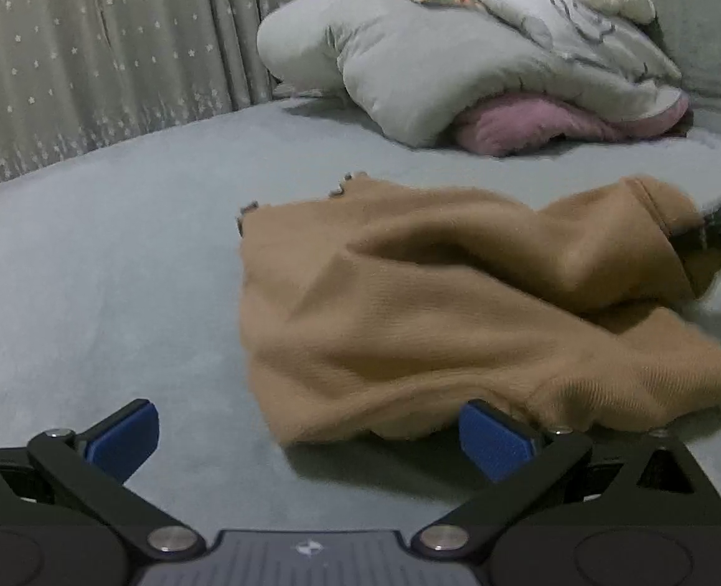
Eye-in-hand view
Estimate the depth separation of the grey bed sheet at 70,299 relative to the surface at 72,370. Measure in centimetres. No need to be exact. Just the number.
11
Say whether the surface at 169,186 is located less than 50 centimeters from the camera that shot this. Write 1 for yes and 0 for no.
0
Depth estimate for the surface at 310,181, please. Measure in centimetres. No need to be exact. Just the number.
62
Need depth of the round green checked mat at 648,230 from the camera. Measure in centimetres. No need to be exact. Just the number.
Not in the image.
